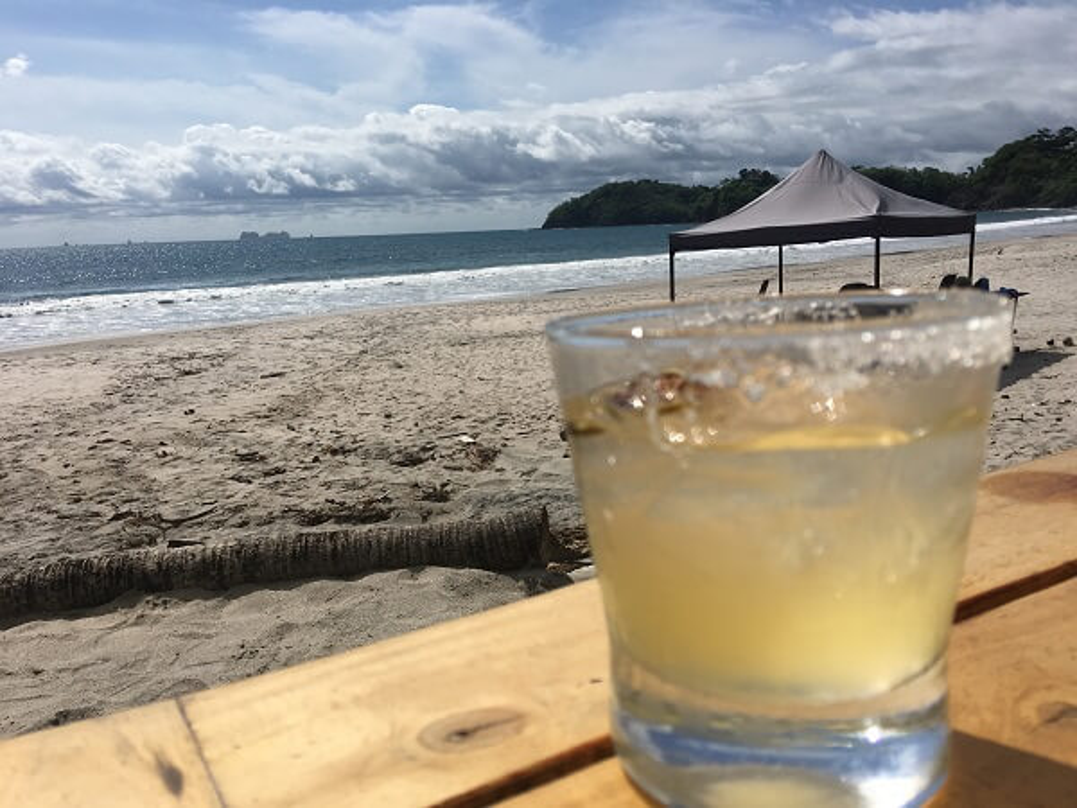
What's your best estimate of how long the glass rim at 787,333 is?

8.6 cm

Tell me the distance from the viewpoint to the glass rim at 787,333.

26.3 cm

